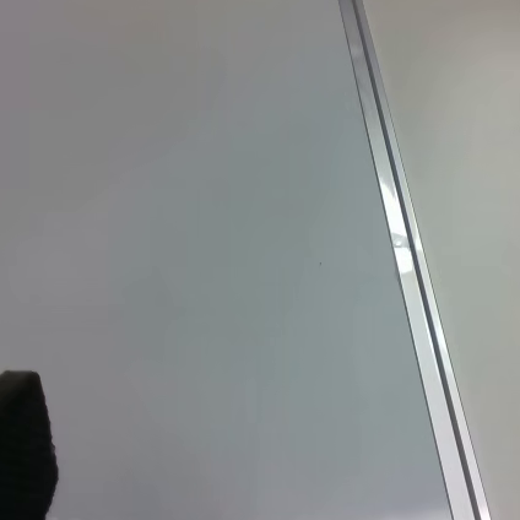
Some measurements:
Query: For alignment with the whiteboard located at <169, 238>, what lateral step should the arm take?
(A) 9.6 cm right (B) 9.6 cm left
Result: B
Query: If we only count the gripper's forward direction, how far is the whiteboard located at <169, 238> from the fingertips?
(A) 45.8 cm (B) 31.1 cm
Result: B
